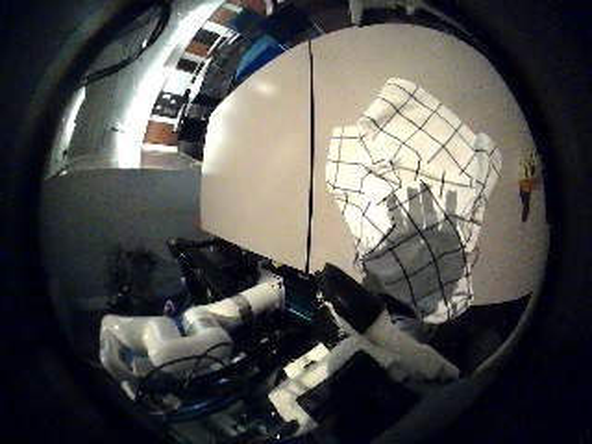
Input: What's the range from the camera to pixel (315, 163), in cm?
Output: 30
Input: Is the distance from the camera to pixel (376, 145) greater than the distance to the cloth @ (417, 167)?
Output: Yep.
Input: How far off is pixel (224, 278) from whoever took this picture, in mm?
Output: 580
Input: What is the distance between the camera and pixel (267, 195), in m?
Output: 0.40
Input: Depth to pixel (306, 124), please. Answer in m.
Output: 0.31
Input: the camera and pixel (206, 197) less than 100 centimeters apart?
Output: Yep.
